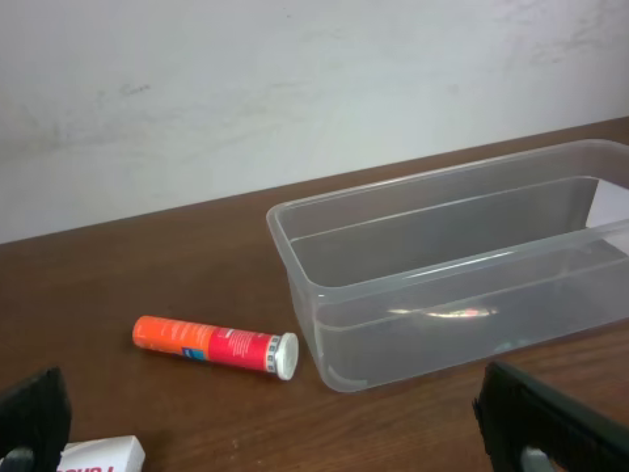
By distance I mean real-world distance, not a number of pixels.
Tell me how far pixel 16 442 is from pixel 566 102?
84.3 centimetres

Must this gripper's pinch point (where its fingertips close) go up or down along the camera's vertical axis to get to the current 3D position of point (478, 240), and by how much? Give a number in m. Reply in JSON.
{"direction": "up", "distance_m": 0.029}

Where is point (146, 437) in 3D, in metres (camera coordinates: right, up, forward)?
(-0.117, -0.139, 0.283)

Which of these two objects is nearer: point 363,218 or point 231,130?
point 363,218

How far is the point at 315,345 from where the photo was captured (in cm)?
29.0

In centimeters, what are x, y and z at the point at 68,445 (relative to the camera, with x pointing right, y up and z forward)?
(-15.5, -13.2, 25.3)

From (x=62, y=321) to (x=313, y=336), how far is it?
10.92 inches

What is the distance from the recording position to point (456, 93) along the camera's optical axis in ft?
2.19

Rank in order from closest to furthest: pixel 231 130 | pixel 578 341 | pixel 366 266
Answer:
pixel 578 341, pixel 366 266, pixel 231 130

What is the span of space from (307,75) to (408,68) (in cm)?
15.1

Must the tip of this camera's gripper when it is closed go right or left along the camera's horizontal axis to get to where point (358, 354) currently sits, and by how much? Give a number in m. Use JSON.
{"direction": "right", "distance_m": 0.039}

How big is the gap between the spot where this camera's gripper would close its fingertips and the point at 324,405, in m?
0.22

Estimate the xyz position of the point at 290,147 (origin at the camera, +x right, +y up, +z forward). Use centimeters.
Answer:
(-3.7, 13.1, 63.2)

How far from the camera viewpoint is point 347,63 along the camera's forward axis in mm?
599

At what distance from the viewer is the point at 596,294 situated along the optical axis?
13.03 inches

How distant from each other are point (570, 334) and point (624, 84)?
60.5 centimetres

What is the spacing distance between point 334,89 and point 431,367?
1.396 feet

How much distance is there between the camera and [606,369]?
0.31 m

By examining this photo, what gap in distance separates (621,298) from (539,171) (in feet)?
0.42

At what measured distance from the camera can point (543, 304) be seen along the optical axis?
0.32 m

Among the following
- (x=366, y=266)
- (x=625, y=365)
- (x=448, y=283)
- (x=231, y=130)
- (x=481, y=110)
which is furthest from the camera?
(x=481, y=110)

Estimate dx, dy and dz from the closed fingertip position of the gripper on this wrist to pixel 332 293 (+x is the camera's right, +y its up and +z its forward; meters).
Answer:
(0.019, -0.001, 0.165)

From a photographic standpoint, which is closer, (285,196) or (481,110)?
(285,196)

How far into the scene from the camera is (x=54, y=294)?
44.7cm

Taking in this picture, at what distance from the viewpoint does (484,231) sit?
42.5cm

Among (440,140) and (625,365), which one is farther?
(440,140)

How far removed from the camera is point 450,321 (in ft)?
1.00
